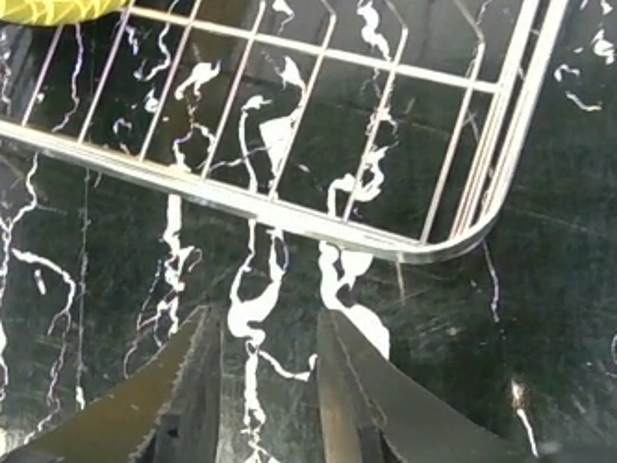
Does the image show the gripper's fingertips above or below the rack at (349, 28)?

below

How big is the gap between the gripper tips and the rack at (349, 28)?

19.8 cm

